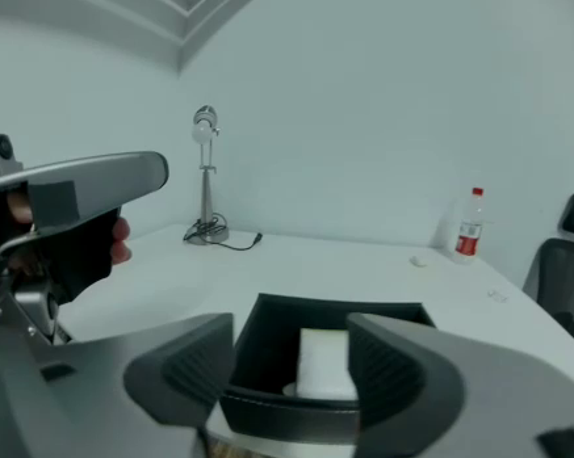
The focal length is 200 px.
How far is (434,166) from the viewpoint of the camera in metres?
0.53

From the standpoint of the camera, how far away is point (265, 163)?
2.230 ft

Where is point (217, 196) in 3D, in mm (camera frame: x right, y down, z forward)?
(-280, -131, 763)

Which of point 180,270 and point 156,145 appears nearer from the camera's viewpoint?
point 180,270

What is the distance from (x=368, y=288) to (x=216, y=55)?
3.245 ft

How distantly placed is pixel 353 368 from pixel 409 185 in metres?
0.63

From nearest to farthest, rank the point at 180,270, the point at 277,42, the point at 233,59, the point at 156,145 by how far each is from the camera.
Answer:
the point at 180,270 < the point at 277,42 < the point at 233,59 < the point at 156,145

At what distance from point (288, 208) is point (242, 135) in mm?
321

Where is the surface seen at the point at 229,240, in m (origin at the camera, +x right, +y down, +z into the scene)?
(-0.195, 0.041, 0.654)

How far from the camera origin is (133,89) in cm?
52.4

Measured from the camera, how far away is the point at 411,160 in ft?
1.80

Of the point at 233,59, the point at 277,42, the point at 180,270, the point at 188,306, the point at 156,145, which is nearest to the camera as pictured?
the point at 188,306

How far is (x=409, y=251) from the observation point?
581 millimetres

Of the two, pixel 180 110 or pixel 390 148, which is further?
pixel 180 110

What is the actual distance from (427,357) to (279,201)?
663mm

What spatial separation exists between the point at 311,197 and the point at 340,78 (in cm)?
41.7

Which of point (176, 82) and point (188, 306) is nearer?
point (188, 306)

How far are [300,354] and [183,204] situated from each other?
83.7cm

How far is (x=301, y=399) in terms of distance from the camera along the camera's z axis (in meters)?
0.12

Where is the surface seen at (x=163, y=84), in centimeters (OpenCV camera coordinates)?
(-52.9, -61.1, 63.9)

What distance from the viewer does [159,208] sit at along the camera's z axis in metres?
0.73

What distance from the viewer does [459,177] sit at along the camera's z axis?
20.26 inches

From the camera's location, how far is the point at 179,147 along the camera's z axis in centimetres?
76.9
